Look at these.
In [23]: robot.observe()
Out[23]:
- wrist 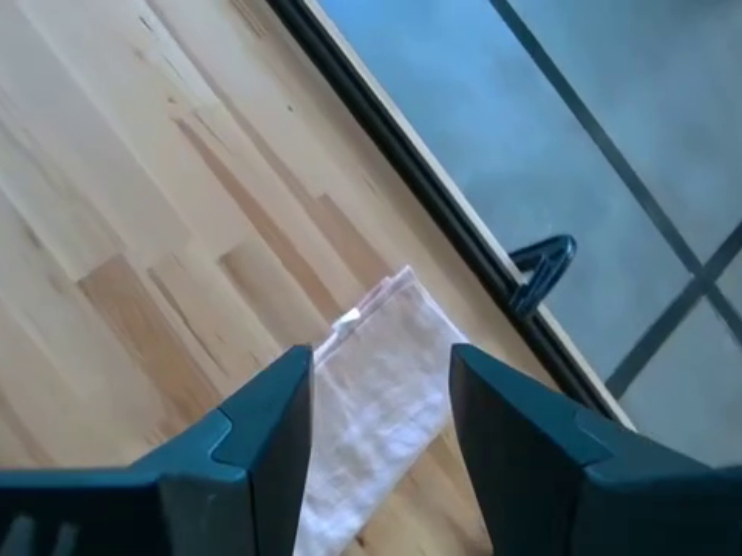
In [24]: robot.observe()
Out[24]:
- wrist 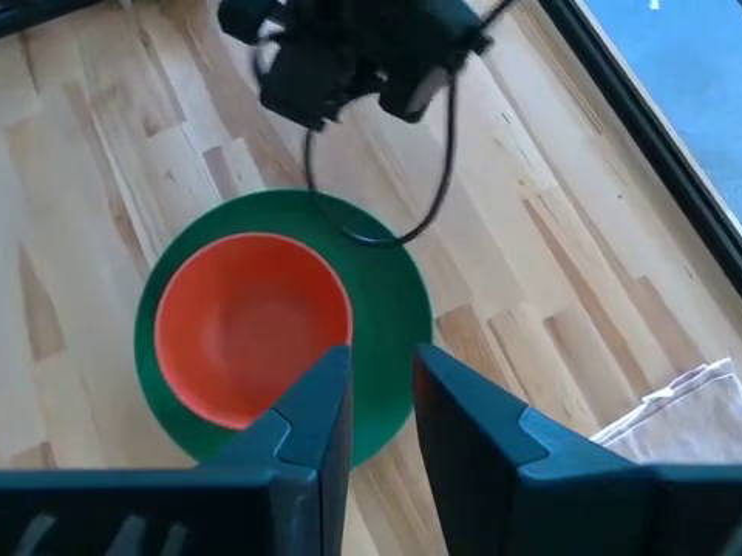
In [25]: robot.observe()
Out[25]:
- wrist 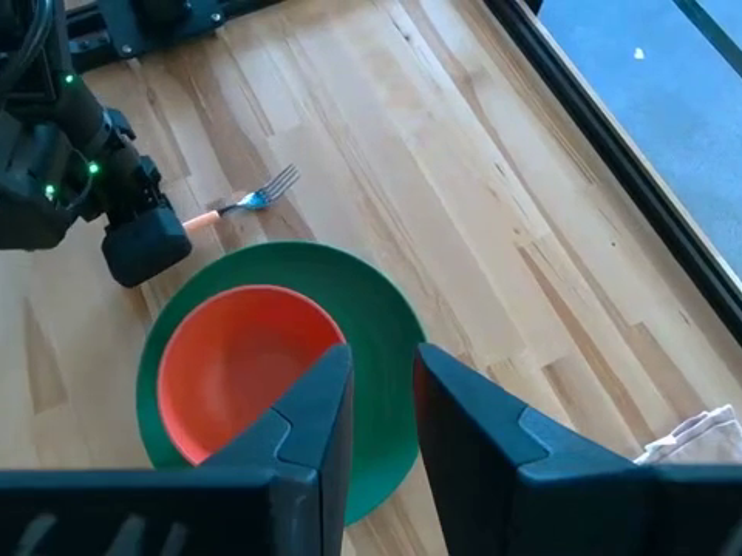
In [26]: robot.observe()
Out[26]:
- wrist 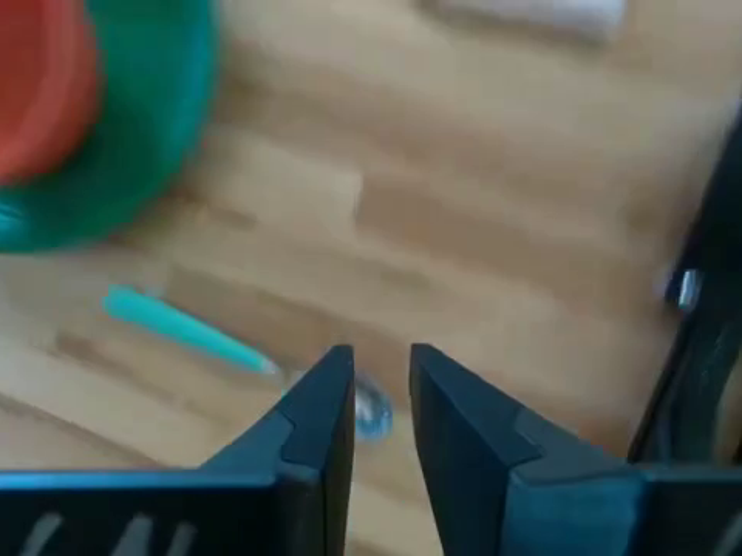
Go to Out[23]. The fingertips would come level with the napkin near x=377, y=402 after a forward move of 25.3 cm.
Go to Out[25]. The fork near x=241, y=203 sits 44.0 cm from the gripper's fingertips.
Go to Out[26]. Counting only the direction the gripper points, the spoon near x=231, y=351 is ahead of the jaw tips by 18.6 cm.
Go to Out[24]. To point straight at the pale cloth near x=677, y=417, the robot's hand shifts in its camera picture down.
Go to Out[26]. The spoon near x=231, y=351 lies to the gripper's left.
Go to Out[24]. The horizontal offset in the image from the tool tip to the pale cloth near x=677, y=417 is 28.4 cm right.
